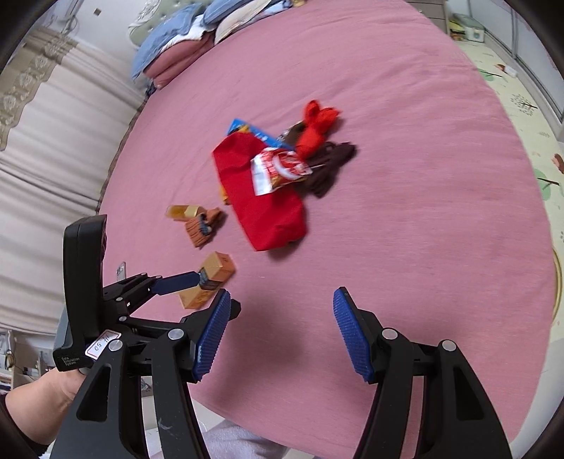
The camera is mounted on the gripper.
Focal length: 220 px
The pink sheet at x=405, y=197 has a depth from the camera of 24 cm.
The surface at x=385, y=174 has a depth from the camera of 26 cm.
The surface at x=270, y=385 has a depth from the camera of 26 cm.
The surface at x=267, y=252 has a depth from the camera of 32 cm.
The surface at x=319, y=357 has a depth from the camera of 24 cm.
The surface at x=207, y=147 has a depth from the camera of 49 cm.
